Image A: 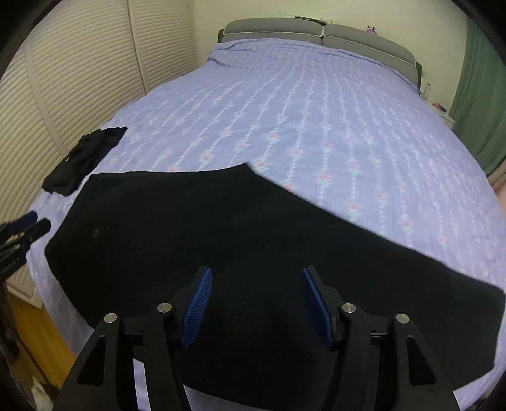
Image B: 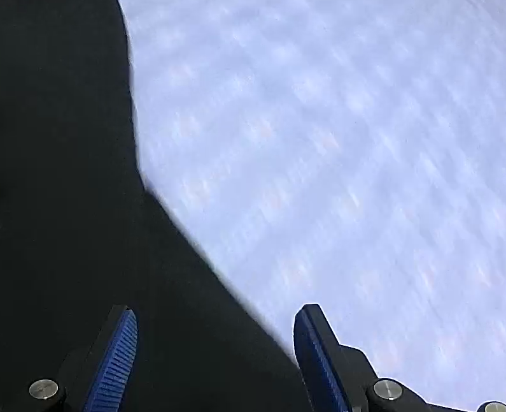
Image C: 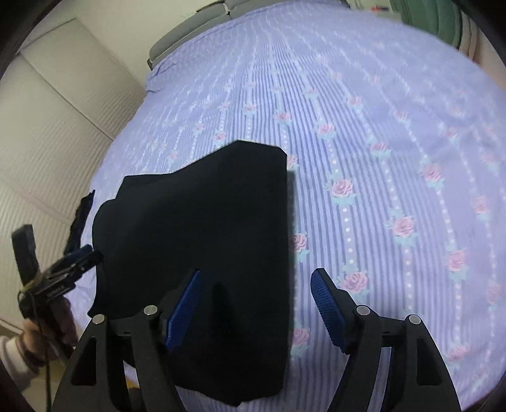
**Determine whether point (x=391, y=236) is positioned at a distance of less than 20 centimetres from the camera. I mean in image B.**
No

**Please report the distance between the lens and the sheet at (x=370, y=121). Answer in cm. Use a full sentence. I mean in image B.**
The estimated depth of the sheet at (x=370, y=121) from the camera is 36.8 centimetres.

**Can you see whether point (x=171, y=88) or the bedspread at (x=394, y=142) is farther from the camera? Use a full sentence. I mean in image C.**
Between point (x=171, y=88) and the bedspread at (x=394, y=142), the object deeper in the scene is point (x=171, y=88).

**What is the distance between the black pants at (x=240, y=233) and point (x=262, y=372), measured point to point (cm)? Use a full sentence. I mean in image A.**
Going straight from the black pants at (x=240, y=233) to point (x=262, y=372) covers 14.1 centimetres.

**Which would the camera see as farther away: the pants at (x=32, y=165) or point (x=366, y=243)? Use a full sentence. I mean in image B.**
Out of the pants at (x=32, y=165) and point (x=366, y=243), the one further from the camera is point (x=366, y=243).

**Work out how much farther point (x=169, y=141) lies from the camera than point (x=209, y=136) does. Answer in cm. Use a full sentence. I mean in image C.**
From the viewpoint, point (x=169, y=141) is farther than point (x=209, y=136) by approximately 5.5 centimetres.

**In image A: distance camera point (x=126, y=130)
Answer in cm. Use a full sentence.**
In camera coordinates, point (x=126, y=130) has a depth of 40.0 centimetres.

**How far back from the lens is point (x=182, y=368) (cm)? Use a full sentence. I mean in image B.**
Point (x=182, y=368) lies at roughly 21.4 centimetres from the camera.

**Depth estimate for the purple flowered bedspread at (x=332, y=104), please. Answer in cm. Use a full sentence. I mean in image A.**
Judging by eye, the purple flowered bedspread at (x=332, y=104) is 43.3 centimetres from the camera.

